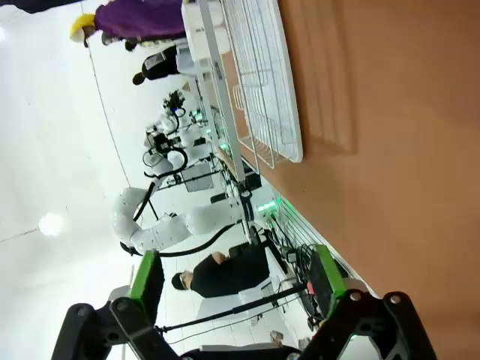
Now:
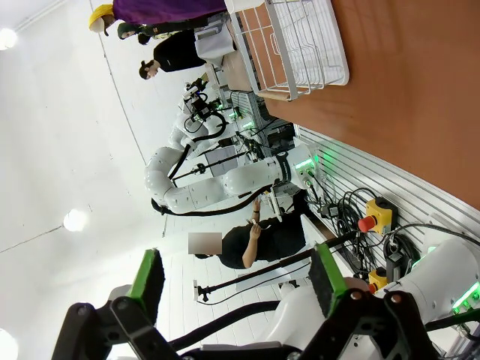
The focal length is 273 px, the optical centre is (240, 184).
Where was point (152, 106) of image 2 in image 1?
[133, 112]
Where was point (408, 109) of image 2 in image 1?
[355, 212]
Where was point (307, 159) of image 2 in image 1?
[271, 201]
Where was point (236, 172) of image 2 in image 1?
[197, 213]
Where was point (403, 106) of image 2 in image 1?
[350, 207]
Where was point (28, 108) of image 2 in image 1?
[11, 105]
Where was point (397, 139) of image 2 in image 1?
[342, 233]
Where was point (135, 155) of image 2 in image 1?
[113, 160]
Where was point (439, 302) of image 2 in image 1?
out of view
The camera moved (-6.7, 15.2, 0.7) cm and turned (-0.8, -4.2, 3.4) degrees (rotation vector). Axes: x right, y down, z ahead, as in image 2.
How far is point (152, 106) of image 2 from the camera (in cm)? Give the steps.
Match in image 1: (133, 112)
Lens distortion: too large to triangulate
Depth ≈ 463.7 cm
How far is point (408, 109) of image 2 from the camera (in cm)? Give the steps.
Match in image 1: (355, 212)
Lens distortion: too large to triangulate
Depth ≈ 37.8 cm
